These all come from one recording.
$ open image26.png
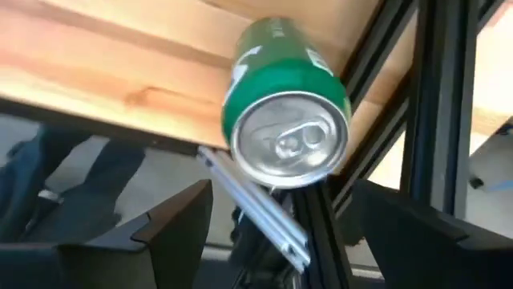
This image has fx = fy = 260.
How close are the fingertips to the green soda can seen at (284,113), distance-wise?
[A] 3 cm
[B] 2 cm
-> A
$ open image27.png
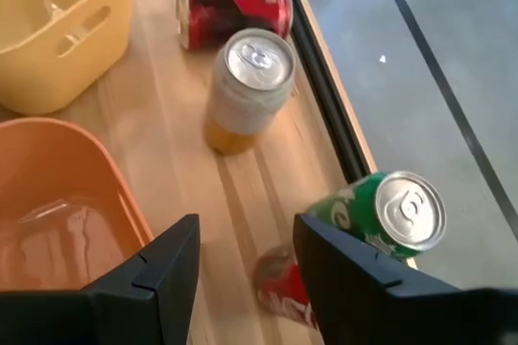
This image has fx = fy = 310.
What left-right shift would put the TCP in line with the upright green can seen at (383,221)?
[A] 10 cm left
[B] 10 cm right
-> B
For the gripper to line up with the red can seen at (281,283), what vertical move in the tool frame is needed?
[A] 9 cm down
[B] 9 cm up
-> A
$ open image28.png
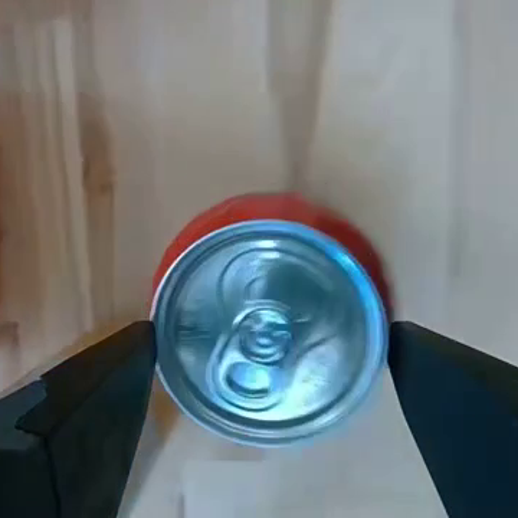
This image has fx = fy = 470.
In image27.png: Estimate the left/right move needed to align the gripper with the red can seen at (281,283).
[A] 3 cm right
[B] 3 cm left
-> A
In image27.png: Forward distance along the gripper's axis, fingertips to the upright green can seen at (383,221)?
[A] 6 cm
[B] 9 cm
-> B
